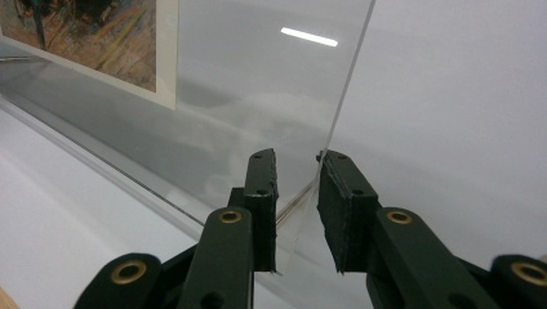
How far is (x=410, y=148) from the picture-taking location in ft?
0.602

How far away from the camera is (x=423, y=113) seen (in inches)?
7.83

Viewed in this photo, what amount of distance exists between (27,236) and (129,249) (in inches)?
2.76

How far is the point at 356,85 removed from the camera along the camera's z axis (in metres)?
0.222

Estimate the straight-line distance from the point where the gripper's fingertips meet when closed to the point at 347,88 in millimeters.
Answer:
133

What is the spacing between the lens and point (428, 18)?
0.262 m

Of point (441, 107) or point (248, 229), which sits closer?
point (248, 229)

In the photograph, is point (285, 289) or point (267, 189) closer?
point (267, 189)

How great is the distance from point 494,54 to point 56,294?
34.6 cm

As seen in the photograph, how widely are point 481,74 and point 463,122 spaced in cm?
5.6

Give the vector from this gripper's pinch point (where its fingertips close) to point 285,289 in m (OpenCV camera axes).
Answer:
(-0.002, 0.068, 0.043)

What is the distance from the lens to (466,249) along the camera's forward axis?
0.147 meters

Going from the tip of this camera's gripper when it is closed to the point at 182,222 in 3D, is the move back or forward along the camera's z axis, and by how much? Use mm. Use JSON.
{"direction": "forward", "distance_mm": 59}

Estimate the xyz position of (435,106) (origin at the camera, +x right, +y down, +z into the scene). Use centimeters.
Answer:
(11.7, -3.5, 20.2)

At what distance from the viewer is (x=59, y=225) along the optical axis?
177 mm

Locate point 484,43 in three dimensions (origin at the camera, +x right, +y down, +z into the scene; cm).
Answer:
(17.8, -9.4, 23.5)

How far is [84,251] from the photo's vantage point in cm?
16.7

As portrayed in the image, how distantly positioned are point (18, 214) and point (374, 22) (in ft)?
1.065

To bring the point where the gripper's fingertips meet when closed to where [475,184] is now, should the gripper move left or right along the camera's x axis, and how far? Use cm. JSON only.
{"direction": "right", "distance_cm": 11.1}

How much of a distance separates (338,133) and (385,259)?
14.0 cm

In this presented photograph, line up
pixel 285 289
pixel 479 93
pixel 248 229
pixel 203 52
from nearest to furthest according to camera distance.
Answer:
pixel 248 229, pixel 285 289, pixel 479 93, pixel 203 52

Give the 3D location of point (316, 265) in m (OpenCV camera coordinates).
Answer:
(0.025, 0.063, 0.159)

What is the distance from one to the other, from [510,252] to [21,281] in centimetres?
26.9

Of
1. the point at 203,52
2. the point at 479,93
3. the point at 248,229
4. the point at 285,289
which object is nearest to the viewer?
the point at 248,229

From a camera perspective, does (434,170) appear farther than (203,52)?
No

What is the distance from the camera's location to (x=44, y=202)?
0.616ft

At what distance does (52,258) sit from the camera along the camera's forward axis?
0.544ft
